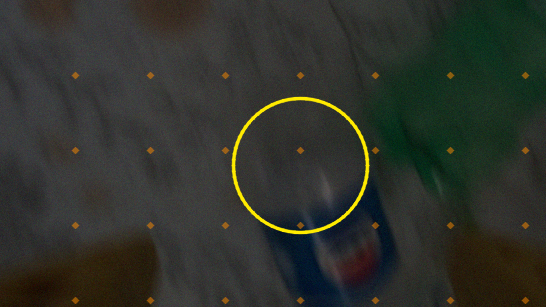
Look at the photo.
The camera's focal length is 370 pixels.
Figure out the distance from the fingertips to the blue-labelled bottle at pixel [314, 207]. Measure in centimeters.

4 cm.

